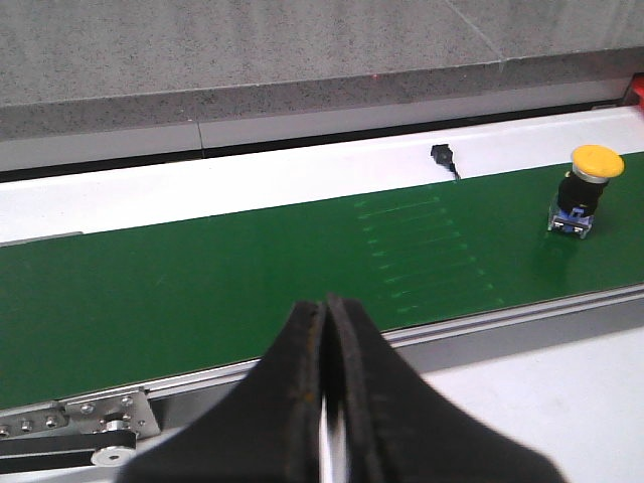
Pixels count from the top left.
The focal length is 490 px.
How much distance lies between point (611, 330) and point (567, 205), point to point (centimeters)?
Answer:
12.6 centimeters
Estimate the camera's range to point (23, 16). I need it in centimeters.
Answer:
67.8 centimeters
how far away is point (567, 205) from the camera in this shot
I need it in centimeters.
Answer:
40.7 centimeters
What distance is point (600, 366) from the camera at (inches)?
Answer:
16.2 inches
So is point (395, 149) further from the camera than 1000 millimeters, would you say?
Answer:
nope
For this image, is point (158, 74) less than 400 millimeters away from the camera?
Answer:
nope
